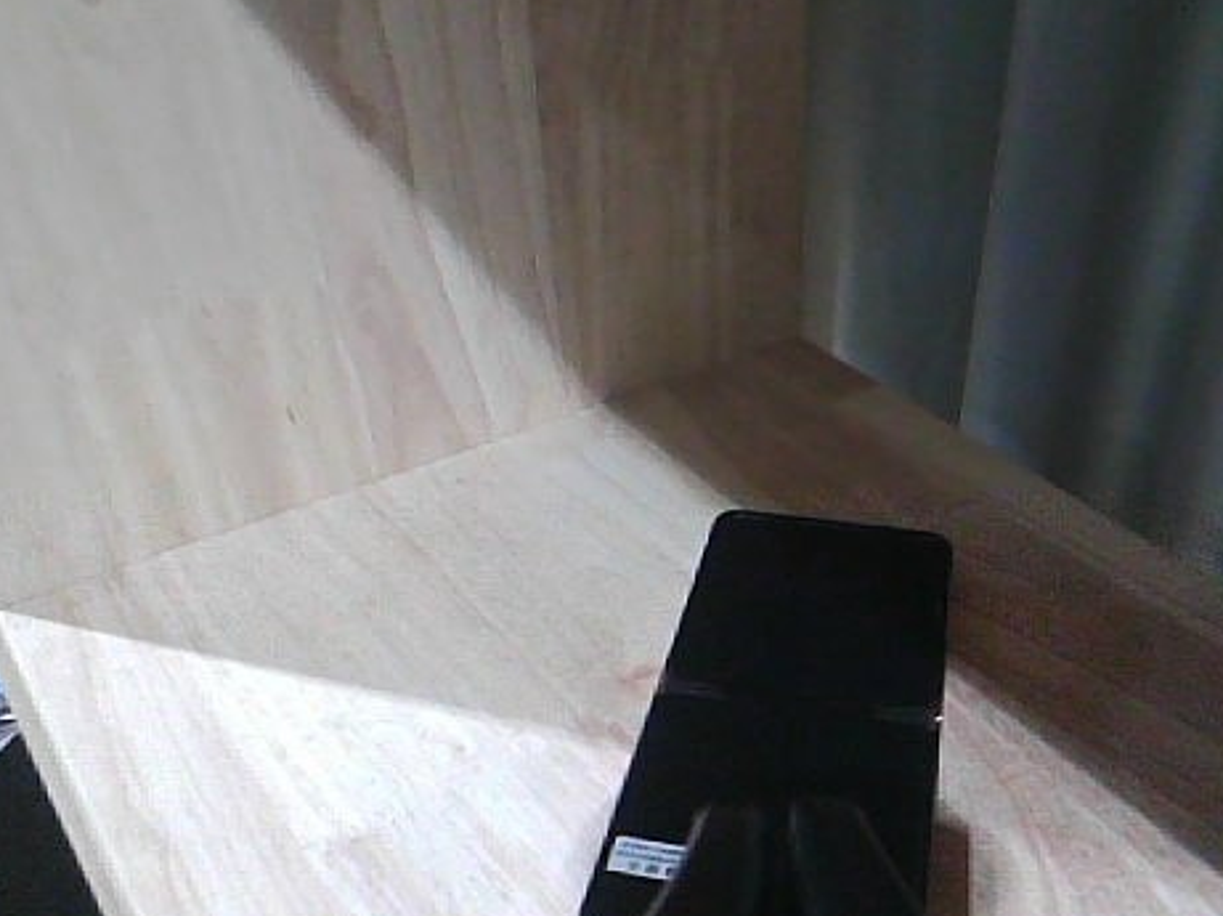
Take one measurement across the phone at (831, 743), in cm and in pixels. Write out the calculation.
Real span ~ 7.5 cm
Opposite edges: (646, 726), (937, 753)
Span in pixels = sqrt((937 - 646)**2 + (753 - 726)**2) = 292 px
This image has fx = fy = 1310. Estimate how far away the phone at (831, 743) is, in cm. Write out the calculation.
Distance from the camera = focal length * real span / span in pixels = 1310 * 7.5 / 292 = 33.6 cm
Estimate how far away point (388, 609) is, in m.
0.386
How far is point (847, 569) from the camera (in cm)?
39.7
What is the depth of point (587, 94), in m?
0.415
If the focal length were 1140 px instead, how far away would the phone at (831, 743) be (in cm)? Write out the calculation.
Distance from the camera = focal length * real span / span in pixels = 1140 * 7.5 / 292 = 29.3 cm
